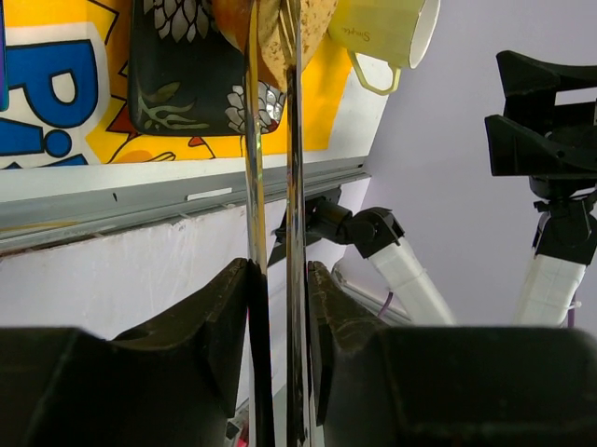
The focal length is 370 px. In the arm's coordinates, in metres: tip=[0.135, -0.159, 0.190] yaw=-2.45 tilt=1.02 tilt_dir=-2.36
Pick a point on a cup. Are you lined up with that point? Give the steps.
Cup: at (390, 32)
Where the gripper would land, going straight down: (29, 141)
Error right in the picture ≈ 0.332 m
Error up in the picture ≈ -0.015 m, after correcting for the viewing angle (in raw pixels, the point is above the landing spot)
Picture right, in the arm's axes = (cos(yaw), sin(yaw)) = (cos(-2.45), sin(-2.45)) = (-0.770, -0.638)
Picture up, in the arm's axes = (-sin(yaw), cos(yaw)) = (0.638, -0.770)
Move = error right × picture right + error up × picture up = 0.332 × (-0.770, -0.638) + (-0.015) × (0.638, -0.770) = (-0.265, -0.200) m
Goal = tip + move = (0.135, -0.159) + (-0.265, -0.200) = (-0.130, -0.359) m
Length of the move = √((-0.265)² + (-0.200)²) = 0.332 m
Lined up (within 0.02 m)? 0.332 ≥ 0.02, so no
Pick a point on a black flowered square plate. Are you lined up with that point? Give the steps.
Black flowered square plate: at (185, 70)
Where the gripper would land, going straight down: (29, 141)
Error right in the picture ≈ 0.120 m
Error up in the picture ≈ 0.001 m
Picture right, in the arm's axes = (cos(yaw), sin(yaw)) = (cos(-2.45), sin(-2.45)) = (-0.770, -0.638)
Picture up, in the arm's axes = (-sin(yaw), cos(yaw)) = (0.638, -0.770)
Move = error right × picture right + error up × picture up = 0.120 × (-0.770, -0.638) + 0.001 × (0.638, -0.770) = (-0.092, -0.077) m
Goal = tip + move = (0.135, -0.159) + (-0.092, -0.077) = (0.043, -0.236) m
Length of the move = √((-0.092)² + (-0.077)²) = 0.120 m
Lined up (within 0.02 m)? 0.120 ≥ 0.02, so no
